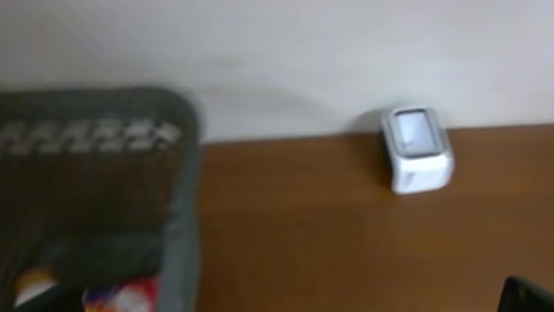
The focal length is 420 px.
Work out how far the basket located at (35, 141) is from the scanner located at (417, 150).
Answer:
about 53.1 centimetres
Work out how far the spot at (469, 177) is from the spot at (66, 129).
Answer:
about 61.5 centimetres
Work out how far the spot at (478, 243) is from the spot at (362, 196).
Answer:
about 18.9 centimetres
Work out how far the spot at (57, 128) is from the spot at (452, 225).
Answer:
about 56.7 centimetres
